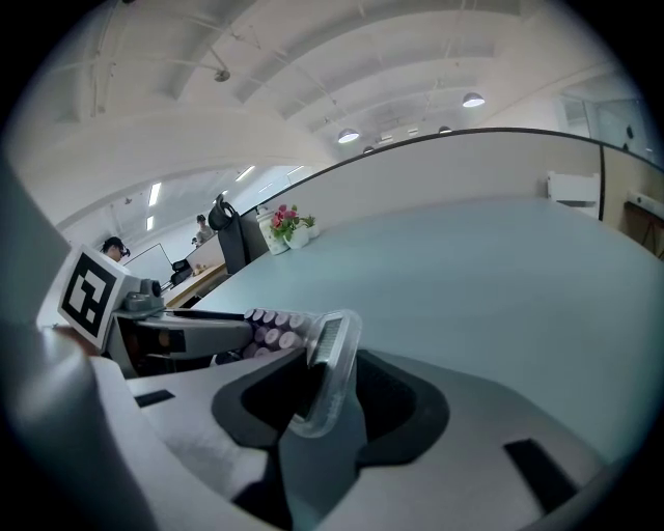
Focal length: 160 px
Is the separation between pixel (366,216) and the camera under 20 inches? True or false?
False
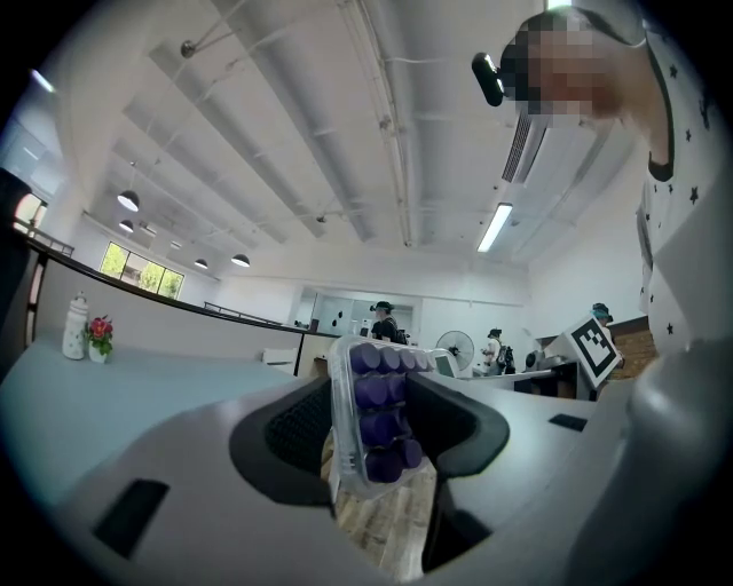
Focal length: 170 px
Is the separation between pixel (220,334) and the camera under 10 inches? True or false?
False
